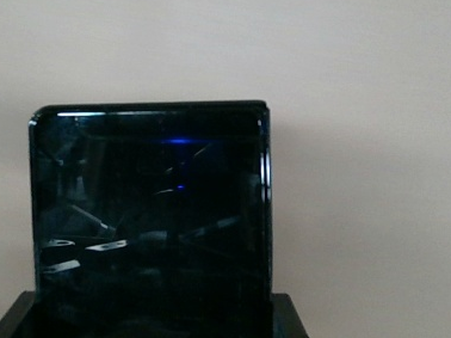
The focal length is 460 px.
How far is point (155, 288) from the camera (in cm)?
13.1
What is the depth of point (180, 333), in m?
0.13
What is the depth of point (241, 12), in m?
0.22
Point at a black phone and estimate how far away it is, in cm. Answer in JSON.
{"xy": [152, 192], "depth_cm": 12.9}
